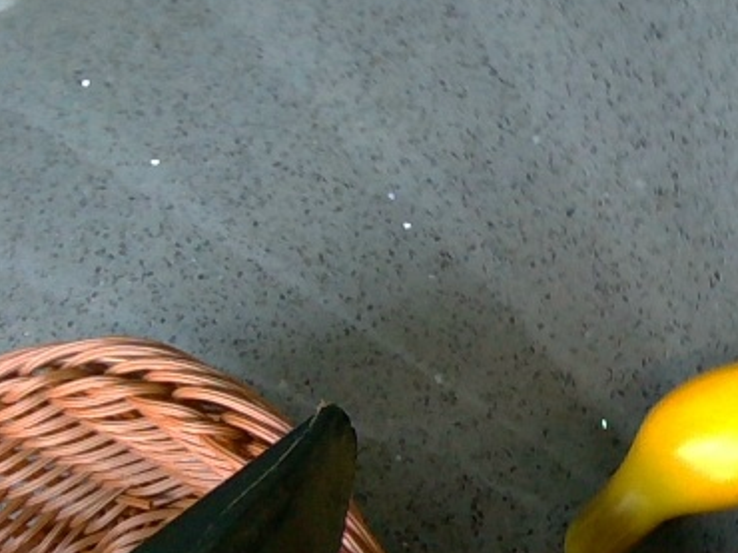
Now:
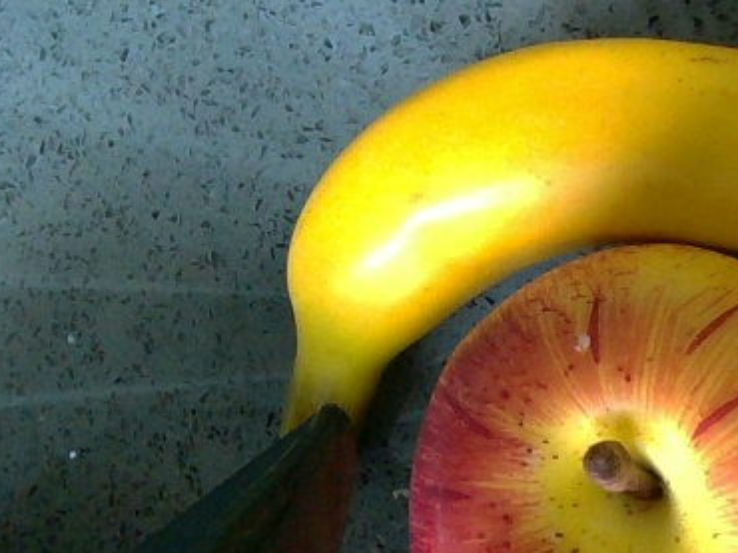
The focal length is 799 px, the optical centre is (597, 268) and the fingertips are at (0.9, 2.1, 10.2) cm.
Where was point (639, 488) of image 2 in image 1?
out of view
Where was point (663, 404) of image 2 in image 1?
out of view
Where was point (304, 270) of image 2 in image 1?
[663, 428]
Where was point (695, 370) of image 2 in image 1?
out of view
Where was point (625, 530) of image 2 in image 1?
out of view
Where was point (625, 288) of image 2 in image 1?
out of view
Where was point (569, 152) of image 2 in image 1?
out of view
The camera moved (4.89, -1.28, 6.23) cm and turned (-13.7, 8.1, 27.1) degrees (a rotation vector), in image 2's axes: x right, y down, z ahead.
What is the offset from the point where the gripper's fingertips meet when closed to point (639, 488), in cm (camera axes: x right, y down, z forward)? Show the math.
Match in image 1: out of view, so can't triangulate
Depth by eye ≈ 10.0 cm
Right of the camera = (x - centre x) × depth / focal length = (639 - 597) × 10.0 / 799 = 0.5 cm
Down from the camera = (y - centre y) × depth / focal length = (488 - 268) × 10.0 / 799 = 2.8 cm
From the fingertips = (right, down, depth) - fingertips = (0.5, 2.8, 10.0) - (0.9, 2.1, 10.2) = (-0.4, 0.7, -0.2) cm
Between the fingers? yes
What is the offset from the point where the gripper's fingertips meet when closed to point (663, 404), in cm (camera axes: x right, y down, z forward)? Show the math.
Match in image 1: out of view, so can't triangulate
Depth by eye ≈ 9.7 cm
Right of the camera = (x - centre x) × depth / focal length = (663 - 597) × 9.7 / 799 = 0.8 cm
Down from the camera = (y - centre y) × depth / focal length = (404 - 268) × 9.7 / 799 = 1.7 cm
From the fingertips = (right, down, depth) - fingertips = (0.8, 1.7, 9.7) - (0.9, 2.1, 10.2) = (-0.1, -0.4, -0.5) cm
Between the fingers? yes
